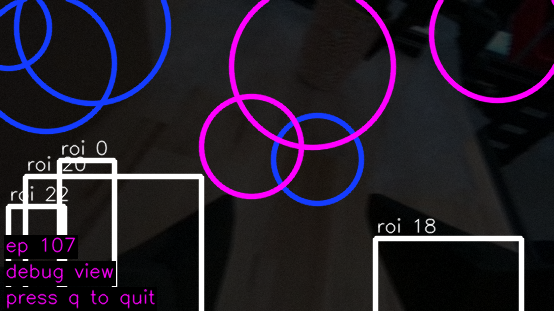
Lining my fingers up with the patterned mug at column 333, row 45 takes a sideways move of 50 mm to the right.
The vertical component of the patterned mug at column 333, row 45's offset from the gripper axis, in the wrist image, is 68 mm up.
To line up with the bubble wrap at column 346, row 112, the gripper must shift right.
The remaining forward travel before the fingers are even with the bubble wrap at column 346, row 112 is 254 mm.
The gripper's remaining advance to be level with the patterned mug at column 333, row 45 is 245 mm.
